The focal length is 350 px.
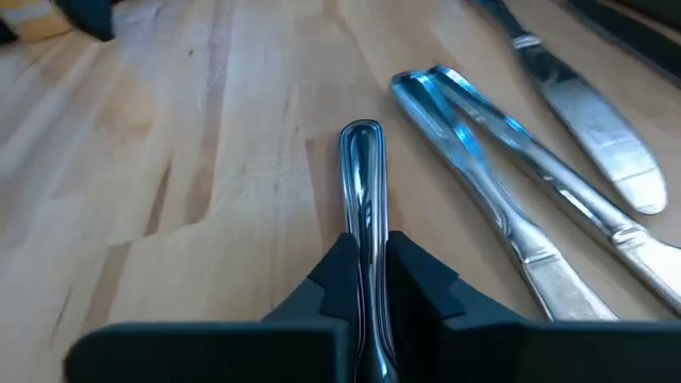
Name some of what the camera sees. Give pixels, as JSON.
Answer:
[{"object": "tabletop", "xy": [192, 160]}]

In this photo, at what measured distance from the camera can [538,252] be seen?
11.1 cm

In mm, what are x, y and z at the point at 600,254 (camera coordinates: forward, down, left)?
(110, 20, -84)

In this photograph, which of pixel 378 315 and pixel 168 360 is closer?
pixel 168 360

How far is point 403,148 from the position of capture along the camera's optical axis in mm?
153

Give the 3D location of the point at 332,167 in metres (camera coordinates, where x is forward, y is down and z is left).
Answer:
(0.152, -0.011, 0.003)

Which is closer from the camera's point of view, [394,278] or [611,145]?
[394,278]

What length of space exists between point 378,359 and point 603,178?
4.22 inches

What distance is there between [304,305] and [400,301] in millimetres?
33

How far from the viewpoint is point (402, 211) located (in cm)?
13.3

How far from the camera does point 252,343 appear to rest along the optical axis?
0.034 m

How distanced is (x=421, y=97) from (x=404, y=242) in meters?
0.089

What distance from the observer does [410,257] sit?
0.277 ft

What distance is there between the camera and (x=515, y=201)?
12.6 centimetres

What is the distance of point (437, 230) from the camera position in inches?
4.95

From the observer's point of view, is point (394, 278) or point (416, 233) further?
point (416, 233)

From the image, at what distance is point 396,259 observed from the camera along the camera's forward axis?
88 mm
